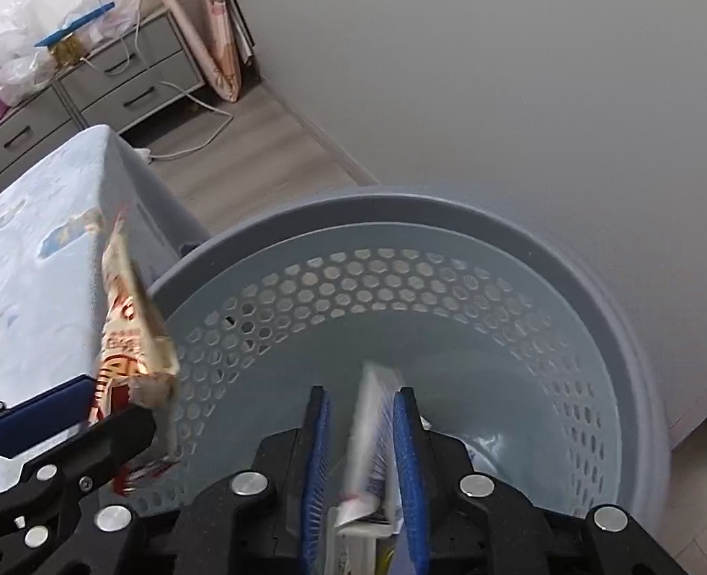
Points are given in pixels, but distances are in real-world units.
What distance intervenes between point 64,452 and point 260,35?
132.4 cm

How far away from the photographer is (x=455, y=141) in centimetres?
50.1

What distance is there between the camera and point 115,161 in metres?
0.49

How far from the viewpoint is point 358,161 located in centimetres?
94.0

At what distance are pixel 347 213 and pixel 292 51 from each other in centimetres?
89.0

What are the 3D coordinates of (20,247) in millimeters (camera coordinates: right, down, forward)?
(-363, -44, 381)

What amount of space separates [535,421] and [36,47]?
65.93 inches

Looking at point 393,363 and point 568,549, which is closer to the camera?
point 568,549

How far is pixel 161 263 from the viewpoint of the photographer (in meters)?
0.47

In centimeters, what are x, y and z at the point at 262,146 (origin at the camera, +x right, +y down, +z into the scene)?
(-27.4, -42.3, 126.9)

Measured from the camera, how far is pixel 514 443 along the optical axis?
0.861 ft

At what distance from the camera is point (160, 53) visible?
4.286ft

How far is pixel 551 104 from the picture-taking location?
1.018 ft

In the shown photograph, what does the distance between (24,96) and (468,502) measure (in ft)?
5.72

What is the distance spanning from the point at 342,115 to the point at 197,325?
2.381 ft

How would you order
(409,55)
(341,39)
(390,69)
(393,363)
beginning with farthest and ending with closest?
(341,39) > (390,69) > (409,55) > (393,363)

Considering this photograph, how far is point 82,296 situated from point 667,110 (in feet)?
1.37

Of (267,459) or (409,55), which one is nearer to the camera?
(267,459)

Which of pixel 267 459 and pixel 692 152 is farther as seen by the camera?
pixel 692 152

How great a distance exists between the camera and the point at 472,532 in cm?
6.9

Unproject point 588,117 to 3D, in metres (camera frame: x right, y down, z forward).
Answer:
(0.175, -0.127, 0.280)

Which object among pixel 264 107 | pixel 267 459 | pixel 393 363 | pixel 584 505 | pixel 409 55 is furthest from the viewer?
pixel 264 107

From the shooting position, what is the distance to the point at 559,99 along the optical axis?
0.30 metres
